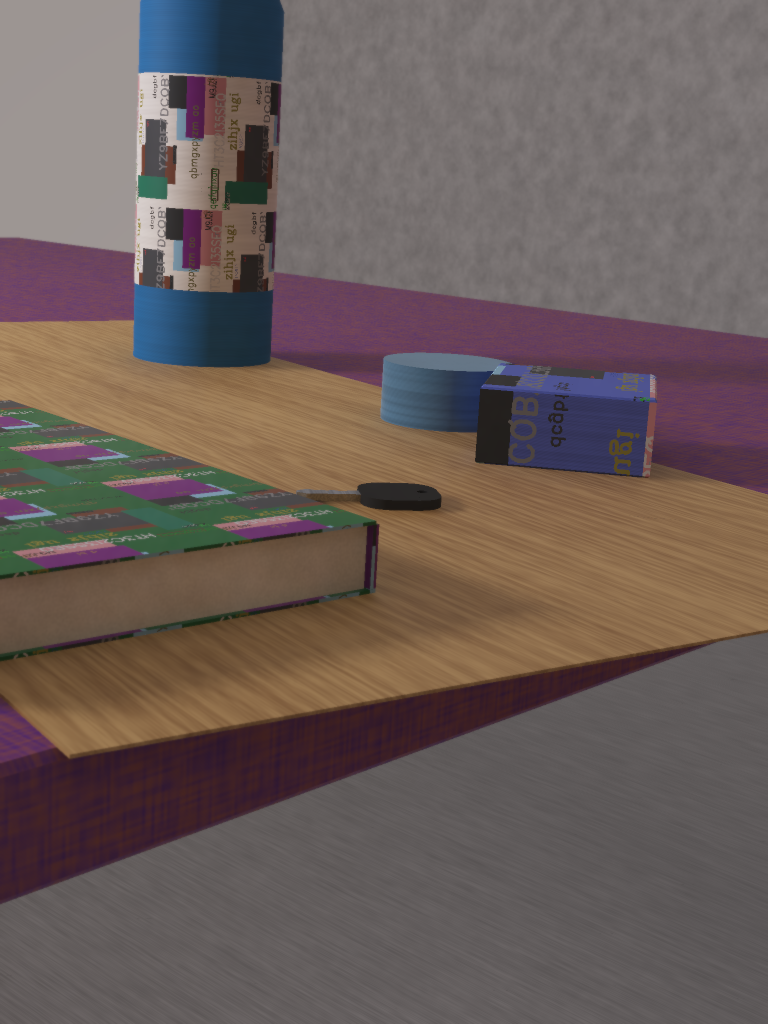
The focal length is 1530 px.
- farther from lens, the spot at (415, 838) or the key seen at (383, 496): spot at (415, 838)
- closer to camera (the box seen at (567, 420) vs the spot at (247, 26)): box seen at (567, 420)
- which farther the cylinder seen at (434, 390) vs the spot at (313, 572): cylinder seen at (434, 390)
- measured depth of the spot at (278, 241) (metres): 5.819
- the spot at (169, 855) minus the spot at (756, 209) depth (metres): -2.302
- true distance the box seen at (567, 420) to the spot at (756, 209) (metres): 3.783
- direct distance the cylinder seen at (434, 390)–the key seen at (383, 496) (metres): 0.155
